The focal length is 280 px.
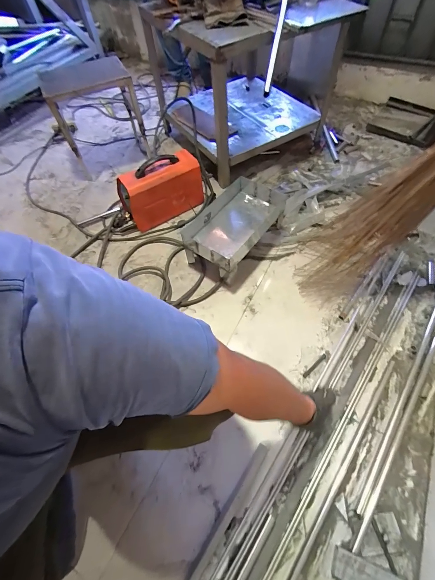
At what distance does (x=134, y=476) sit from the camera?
738 mm

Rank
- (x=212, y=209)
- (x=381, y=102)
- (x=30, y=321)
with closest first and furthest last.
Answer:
1. (x=30, y=321)
2. (x=212, y=209)
3. (x=381, y=102)

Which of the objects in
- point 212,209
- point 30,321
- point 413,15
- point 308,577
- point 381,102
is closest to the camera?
point 30,321

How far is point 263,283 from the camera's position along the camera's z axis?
3.369ft

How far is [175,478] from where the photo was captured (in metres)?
0.739

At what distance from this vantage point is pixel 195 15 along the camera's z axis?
3.110 ft

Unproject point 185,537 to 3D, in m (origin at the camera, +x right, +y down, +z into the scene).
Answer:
(-0.074, 0.581, 0.678)

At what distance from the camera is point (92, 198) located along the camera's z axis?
1.307 m

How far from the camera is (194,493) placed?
0.721m

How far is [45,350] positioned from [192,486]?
0.709 metres

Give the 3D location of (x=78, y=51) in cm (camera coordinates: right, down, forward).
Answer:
(-90.0, -155.2, 178.8)

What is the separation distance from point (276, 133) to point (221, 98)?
0.358 m

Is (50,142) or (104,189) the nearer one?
(104,189)

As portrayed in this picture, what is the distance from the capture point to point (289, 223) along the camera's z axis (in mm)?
1143

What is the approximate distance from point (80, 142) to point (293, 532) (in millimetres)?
1863

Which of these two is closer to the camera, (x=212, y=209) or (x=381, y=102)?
(x=212, y=209)

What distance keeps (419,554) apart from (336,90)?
1922 mm

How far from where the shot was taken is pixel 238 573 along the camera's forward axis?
2.058ft

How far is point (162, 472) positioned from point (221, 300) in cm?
53.0

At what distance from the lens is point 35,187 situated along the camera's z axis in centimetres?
134.0

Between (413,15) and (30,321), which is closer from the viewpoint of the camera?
(30,321)

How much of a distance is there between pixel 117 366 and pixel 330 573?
0.755 m

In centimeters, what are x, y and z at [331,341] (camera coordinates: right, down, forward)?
(36.7, 16.2, 89.8)
